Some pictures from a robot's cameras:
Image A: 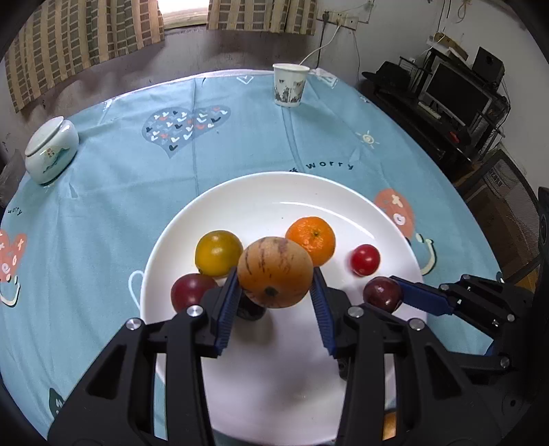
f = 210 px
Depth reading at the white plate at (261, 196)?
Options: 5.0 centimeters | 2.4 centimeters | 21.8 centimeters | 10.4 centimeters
21.8 centimeters
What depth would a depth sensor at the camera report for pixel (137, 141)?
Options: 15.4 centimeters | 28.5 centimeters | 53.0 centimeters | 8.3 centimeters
28.5 centimeters
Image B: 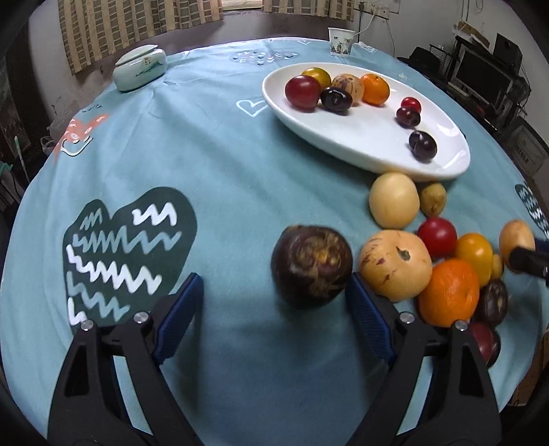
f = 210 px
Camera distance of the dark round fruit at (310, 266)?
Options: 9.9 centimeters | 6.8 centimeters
9.9 centimeters
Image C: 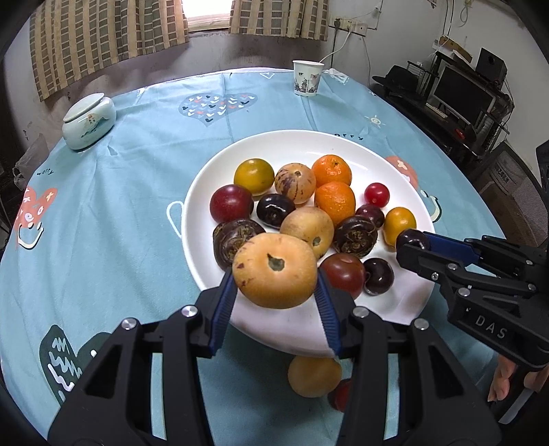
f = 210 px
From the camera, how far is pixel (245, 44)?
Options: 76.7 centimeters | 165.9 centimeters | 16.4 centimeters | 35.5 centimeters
76.7 centimeters
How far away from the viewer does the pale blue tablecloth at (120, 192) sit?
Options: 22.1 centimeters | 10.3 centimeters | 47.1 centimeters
22.1 centimeters
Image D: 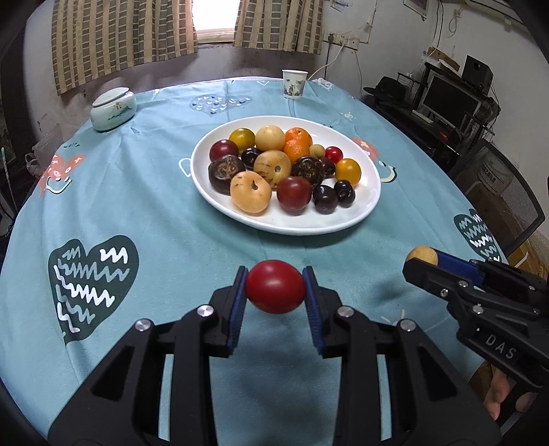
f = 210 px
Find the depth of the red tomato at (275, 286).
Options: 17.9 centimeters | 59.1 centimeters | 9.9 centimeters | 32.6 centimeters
9.9 centimeters
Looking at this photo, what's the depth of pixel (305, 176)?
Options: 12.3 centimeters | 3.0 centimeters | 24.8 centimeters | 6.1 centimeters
24.8 centimeters
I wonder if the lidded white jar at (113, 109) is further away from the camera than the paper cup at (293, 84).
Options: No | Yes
No
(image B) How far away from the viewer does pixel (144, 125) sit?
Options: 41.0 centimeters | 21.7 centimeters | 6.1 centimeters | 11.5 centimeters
21.7 centimeters
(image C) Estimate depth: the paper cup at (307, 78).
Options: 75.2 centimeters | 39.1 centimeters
39.1 centimeters
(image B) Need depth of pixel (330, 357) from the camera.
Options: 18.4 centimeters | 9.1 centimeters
9.1 centimeters
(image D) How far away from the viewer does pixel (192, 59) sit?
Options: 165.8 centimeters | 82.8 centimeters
82.8 centimeters
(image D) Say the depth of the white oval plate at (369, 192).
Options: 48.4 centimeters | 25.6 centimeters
25.6 centimeters
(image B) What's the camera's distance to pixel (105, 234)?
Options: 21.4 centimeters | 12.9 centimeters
12.9 centimeters
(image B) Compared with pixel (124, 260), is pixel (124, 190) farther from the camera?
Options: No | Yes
Yes
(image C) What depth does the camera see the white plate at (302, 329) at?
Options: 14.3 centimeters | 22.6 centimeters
14.3 centimeters
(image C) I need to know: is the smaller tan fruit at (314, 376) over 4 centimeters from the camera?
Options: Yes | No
Yes
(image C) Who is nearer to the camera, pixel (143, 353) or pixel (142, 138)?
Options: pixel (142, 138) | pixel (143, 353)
pixel (143, 353)
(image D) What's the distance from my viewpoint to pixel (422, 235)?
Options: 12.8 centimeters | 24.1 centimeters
24.1 centimeters
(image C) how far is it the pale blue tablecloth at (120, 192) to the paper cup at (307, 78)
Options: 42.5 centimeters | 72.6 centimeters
42.5 centimeters
